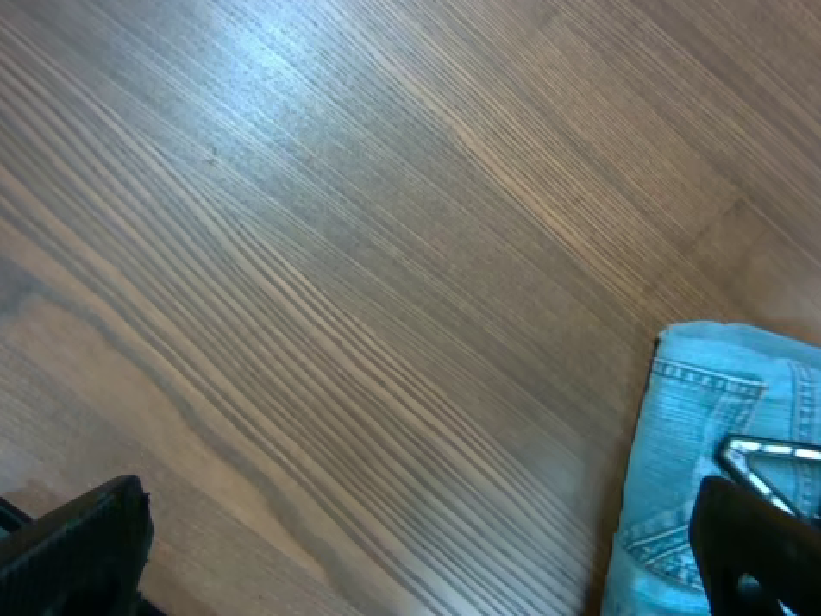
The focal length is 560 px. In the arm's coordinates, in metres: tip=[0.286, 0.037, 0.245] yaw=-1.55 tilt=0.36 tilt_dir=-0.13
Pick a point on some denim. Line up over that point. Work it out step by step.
Denim: pixel (747, 382)
Where the gripper would land: (398, 318)
Offset right in the picture ≈ 0.203 m
Offset up in the picture ≈ -0.031 m
Picture right, in the arm's axes = (cos(yaw), sin(yaw)) = (cos(-1.55), sin(-1.55)) = (0.021, -1.000)
Picture up, in the arm's axes = (-sin(yaw), cos(yaw)) = (1.000, 0.021)
Move = offset right × picture right + offset up × picture up = 0.203 × (0.021, -1.000) + (-0.031) × (1.000, 0.021) = (-0.027, -0.204) m
Goal = tip + move = (0.286, 0.037) + (-0.027, -0.204) = (0.259, -0.167) m
Distance to move = √((-0.027)² + (-0.204)²) = 0.206 m
Lined up before the move (within 0.02 m)? 0.206 ≥ 0.02, so no
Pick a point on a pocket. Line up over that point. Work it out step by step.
Pocket: pixel (697, 401)
Where the gripper would land: (398, 318)
Offset right in the picture ≈ 0.176 m
Offset up in the picture ≈ -0.043 m
Picture right, in the arm's axes = (cos(yaw), sin(yaw)) = (cos(-1.55), sin(-1.55)) = (0.021, -1.000)
Picture up, in the arm's axes = (-sin(yaw), cos(yaw)) = (1.000, 0.021)
Move = offset right × picture right + offset up × picture up = 0.176 × (0.021, -1.000) + (-0.043) × (1.000, 0.021) = (-0.039, -0.177) m
Goal = tip + move = (0.286, 0.037) + (-0.039, -0.177) = (0.247, -0.140) m
Distance to move = √((-0.039)² + (-0.177)²) = 0.181 m
Lined up before the move (within 0.02 m)? 0.181 ≥ 0.02, so no
